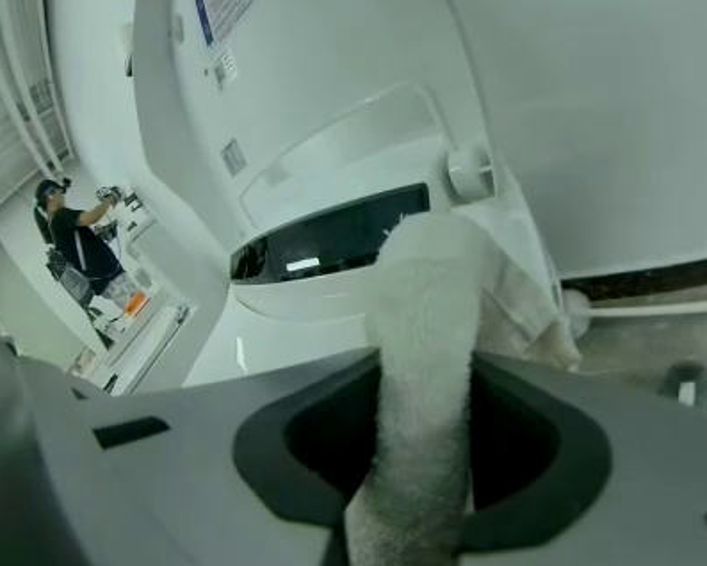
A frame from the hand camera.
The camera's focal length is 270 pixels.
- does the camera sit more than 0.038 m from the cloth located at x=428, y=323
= yep
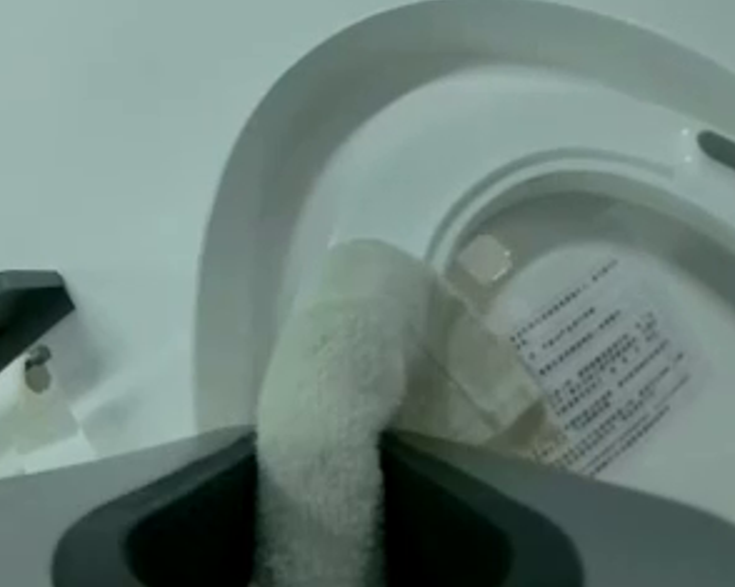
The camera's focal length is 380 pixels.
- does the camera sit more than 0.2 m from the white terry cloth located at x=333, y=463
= nope
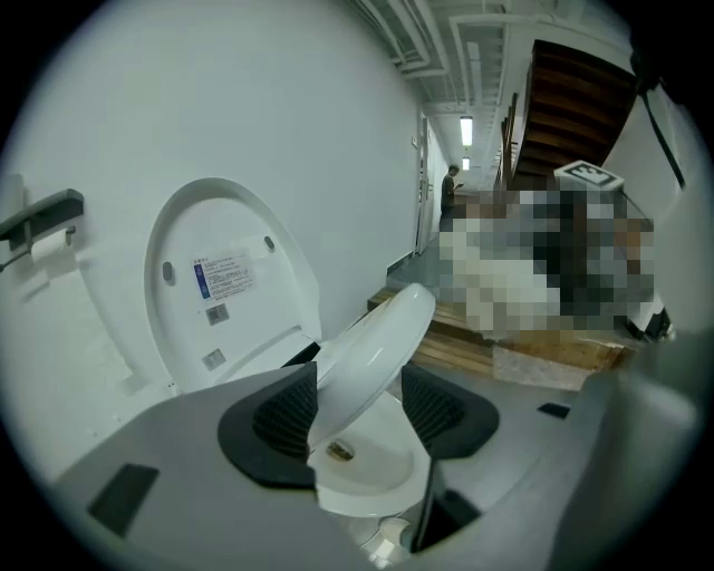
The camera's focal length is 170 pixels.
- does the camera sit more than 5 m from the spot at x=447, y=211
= nope
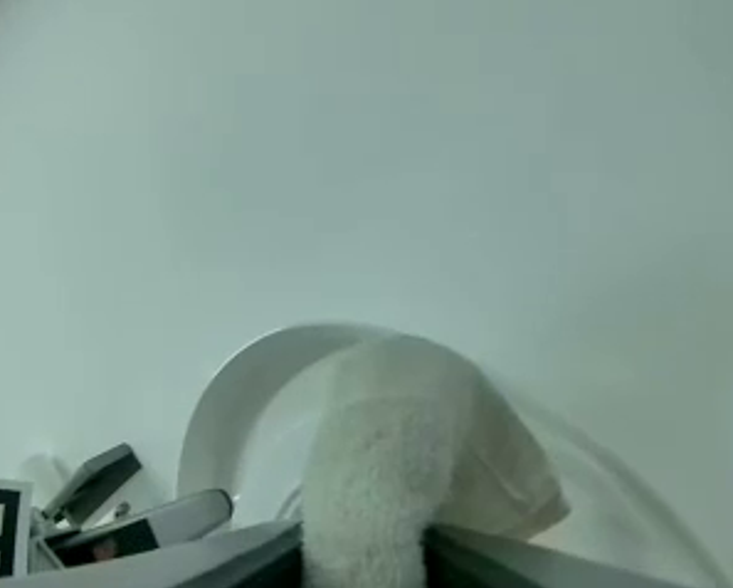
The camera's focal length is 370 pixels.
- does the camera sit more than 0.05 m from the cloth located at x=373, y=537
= yep
